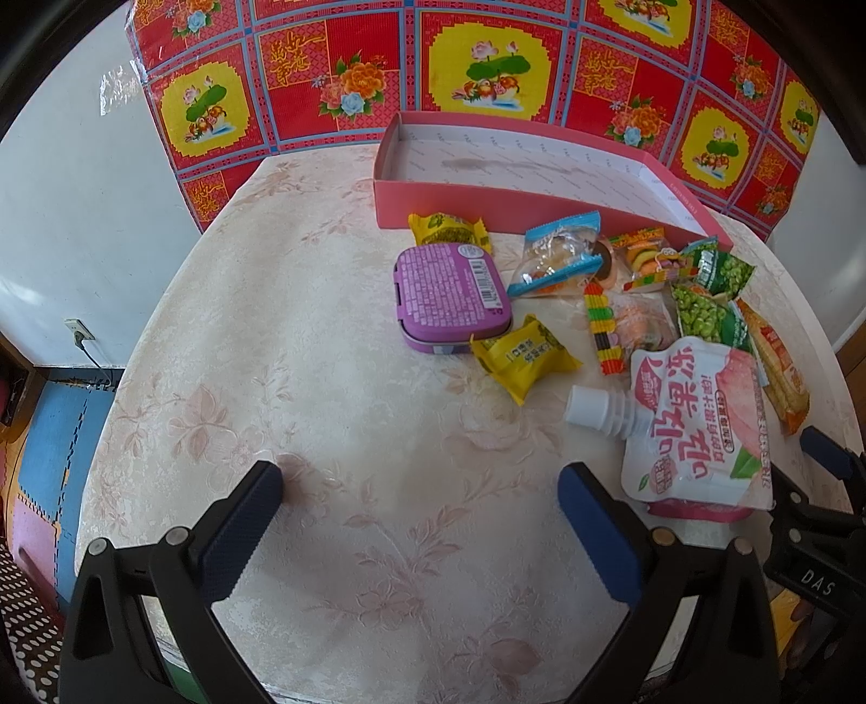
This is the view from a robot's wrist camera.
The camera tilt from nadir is 34°.
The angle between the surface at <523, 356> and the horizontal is 14°.
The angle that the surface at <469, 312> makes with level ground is 3°.
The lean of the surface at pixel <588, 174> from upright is 90°.
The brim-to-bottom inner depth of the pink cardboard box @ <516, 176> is 2.9 cm.
